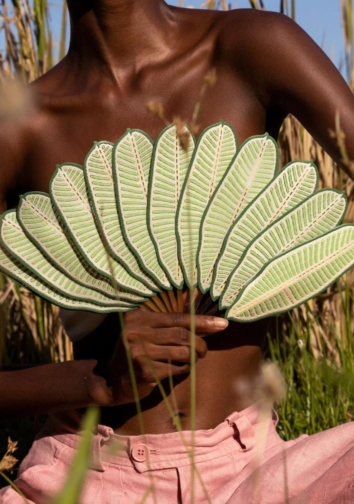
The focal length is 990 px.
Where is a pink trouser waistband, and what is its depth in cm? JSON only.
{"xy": [171, 443], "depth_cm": 128.5}
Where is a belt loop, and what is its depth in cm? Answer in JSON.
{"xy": [97, 447], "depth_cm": 130.4}
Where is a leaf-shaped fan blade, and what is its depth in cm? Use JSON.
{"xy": [201, 190], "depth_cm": 122.7}
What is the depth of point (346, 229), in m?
1.201
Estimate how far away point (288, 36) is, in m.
1.285
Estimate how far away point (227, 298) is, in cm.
120.4
